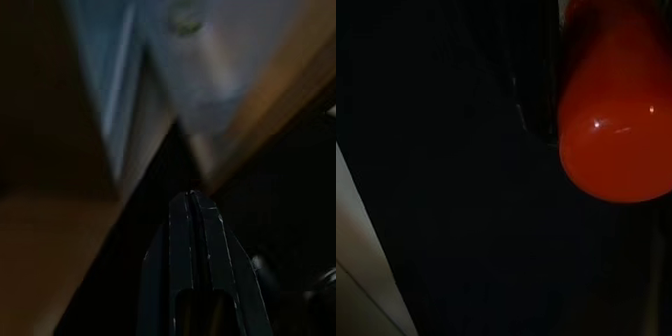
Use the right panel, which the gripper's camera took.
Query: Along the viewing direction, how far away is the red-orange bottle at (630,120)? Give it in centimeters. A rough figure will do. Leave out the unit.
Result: 7
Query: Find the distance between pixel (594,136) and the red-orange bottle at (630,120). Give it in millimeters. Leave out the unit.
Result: 6
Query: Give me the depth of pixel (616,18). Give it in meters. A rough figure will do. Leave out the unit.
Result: 0.08
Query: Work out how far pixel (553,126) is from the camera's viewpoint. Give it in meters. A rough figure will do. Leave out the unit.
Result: 0.09
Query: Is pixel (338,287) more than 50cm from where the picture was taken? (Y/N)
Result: Y
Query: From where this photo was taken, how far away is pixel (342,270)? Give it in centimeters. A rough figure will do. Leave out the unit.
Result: 83
